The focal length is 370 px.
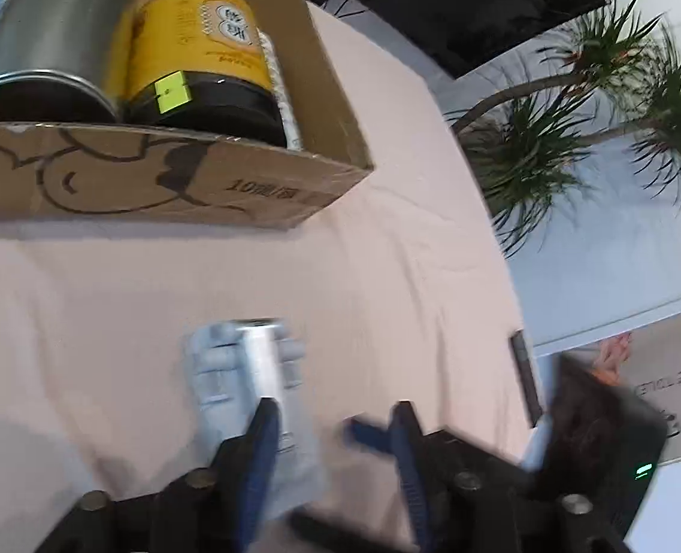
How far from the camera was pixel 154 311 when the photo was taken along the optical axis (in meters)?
0.17

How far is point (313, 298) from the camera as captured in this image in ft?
0.85

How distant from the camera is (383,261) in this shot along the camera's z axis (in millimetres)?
341

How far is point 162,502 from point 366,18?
1221mm

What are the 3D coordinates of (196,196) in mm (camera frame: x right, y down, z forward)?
(-73, -42, 175)

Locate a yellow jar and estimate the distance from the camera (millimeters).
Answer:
(206, 60), 134 millimeters

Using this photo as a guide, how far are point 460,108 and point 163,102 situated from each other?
1529mm

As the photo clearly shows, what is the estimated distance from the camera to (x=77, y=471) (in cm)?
11.2

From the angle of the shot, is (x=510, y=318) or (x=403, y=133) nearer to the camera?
(x=403, y=133)

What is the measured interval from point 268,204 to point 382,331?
150 mm

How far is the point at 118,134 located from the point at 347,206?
0.23 m

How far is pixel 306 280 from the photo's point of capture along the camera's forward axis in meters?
0.26

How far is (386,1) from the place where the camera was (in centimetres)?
74.2

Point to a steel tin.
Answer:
(51, 36)

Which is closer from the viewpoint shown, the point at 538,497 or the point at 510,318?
the point at 538,497

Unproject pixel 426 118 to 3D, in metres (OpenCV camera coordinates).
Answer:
(0.162, -0.304, 0.645)

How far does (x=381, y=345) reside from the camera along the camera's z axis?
299mm

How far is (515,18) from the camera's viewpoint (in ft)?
2.70

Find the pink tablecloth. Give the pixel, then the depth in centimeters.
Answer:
[33, 329], 11.9 centimeters

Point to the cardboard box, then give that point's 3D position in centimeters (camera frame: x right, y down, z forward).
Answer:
[105, 179], at (-10.0, -4.4, 13.1)

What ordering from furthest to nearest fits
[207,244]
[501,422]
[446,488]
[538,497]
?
[501,422]
[207,244]
[538,497]
[446,488]
